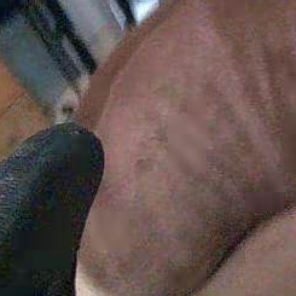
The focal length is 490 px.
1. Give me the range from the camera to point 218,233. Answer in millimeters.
720 millimeters
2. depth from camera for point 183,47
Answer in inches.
26.5 inches
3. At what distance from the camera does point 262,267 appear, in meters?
0.683 meters
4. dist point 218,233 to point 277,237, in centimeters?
8.8 centimeters
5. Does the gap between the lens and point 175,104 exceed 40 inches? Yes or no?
No
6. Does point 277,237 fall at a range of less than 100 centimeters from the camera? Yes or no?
Yes
